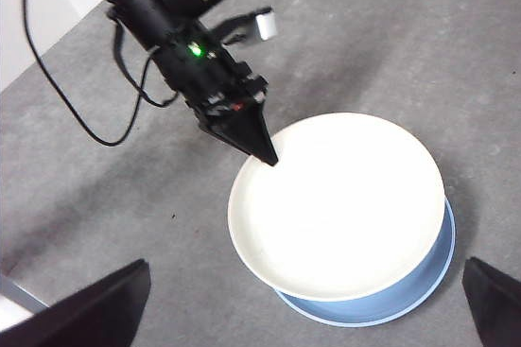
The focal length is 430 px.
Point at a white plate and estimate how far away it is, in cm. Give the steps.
Pixel: (333, 223)
Edge pixels: (228, 207), (443, 207)
Size in pixels = 443 - 228 = 215 px
True size ≈ 19.6 cm
Depth = focal length * true size / size in pixels = 430 * 19.6 / 215 = 39.2 cm
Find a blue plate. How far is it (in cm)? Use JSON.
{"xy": [391, 303], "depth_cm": 39.5}
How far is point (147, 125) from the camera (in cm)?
62.0
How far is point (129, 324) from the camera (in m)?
0.111
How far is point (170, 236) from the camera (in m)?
0.503
